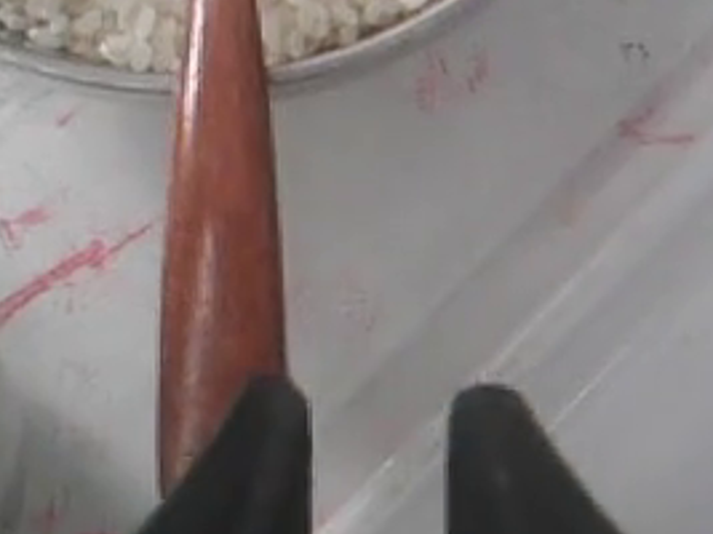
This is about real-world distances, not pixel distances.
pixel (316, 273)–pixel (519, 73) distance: 5.3 cm
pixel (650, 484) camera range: 23.5 cm
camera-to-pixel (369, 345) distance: 23.6 cm
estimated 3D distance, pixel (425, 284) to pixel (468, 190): 1.9 cm
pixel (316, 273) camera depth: 23.7 cm
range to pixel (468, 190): 23.9 cm
